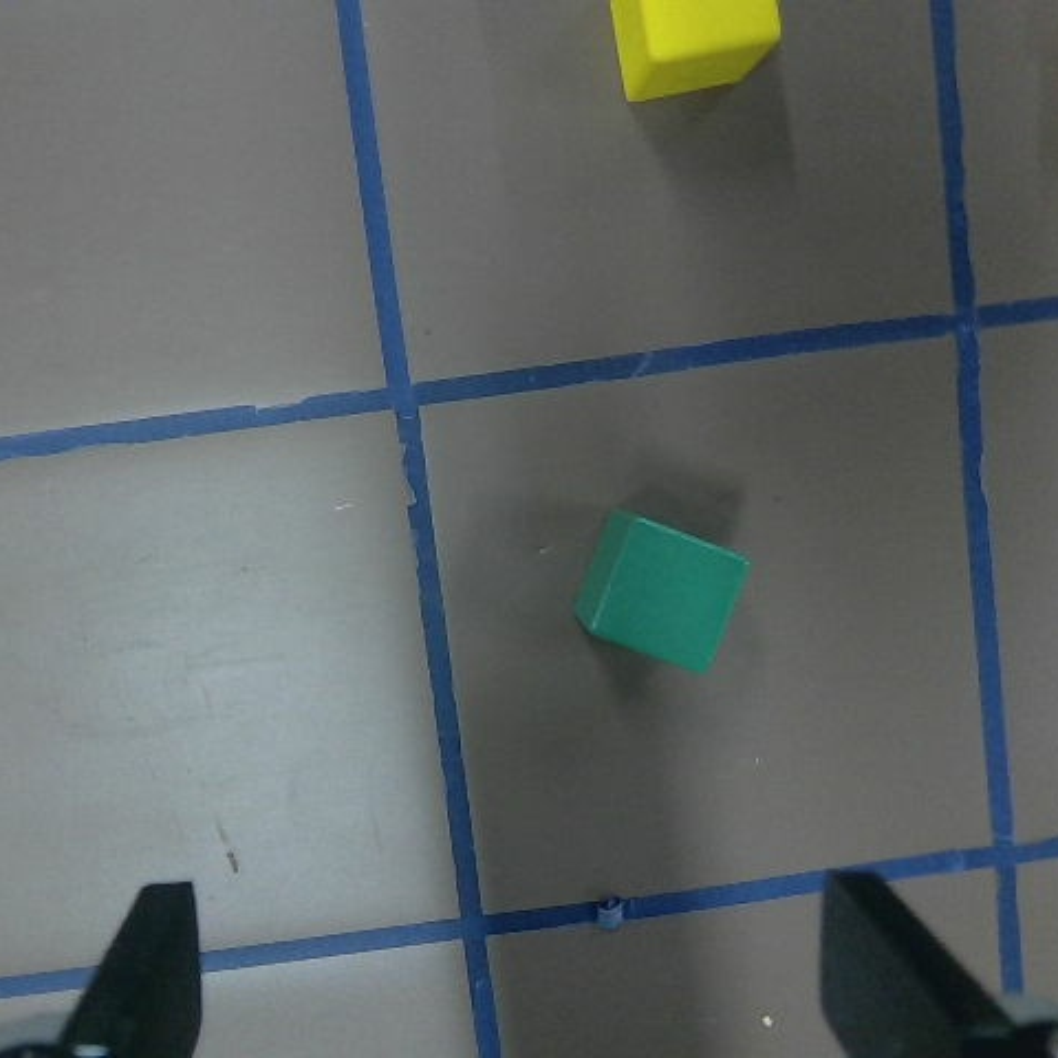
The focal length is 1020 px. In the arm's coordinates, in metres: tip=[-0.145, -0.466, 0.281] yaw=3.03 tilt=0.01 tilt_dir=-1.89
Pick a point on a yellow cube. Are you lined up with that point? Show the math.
Yellow cube: at (677, 45)
Where the gripper would land: (449, 604)
Offset right in the picture ~ 0.084 m
Offset up in the picture ~ 0.216 m
Picture right, in the arm's axes = (cos(yaw), sin(yaw)) = (cos(3.03), sin(3.03)) = (-0.994, 0.111)
Picture up, in the arm's axes = (-sin(yaw), cos(yaw)) = (-0.111, -0.994)
Move = offset right * picture right + offset up * picture up = 0.084 * (-0.994, 0.111) + 0.216 * (-0.111, -0.994) = (-0.107, -0.205) m
Goal = tip + move = (-0.145, -0.466) + (-0.107, -0.205) = (-0.252, -0.671) m
Distance to move = sqrt((-0.107)**2 + (-0.205)**2) = 0.231 m
Lined up (within 0.02 m)? 0.231 >= 0.02, so no
